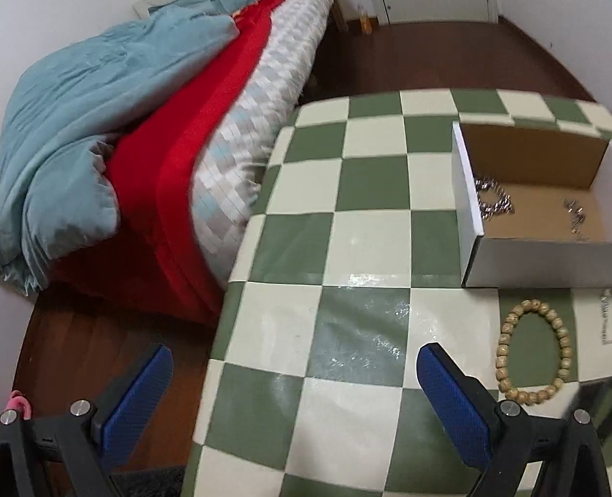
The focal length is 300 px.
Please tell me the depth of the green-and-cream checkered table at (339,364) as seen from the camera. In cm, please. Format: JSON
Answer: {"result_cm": 21.3}
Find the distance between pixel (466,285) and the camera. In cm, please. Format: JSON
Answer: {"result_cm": 21.0}
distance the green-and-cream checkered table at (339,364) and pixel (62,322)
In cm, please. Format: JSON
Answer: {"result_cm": 142.2}
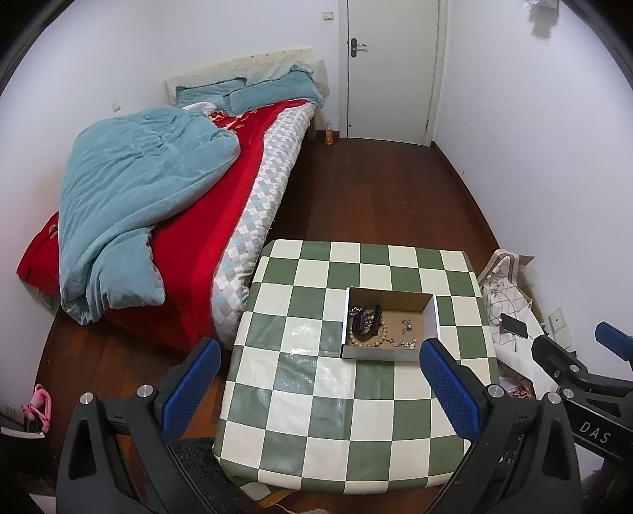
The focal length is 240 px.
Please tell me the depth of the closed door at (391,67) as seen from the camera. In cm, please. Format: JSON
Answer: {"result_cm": 149.4}
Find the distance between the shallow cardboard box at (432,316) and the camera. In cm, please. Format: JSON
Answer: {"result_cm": 43.2}
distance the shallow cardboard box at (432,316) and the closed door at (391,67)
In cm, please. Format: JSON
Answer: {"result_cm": 216.2}
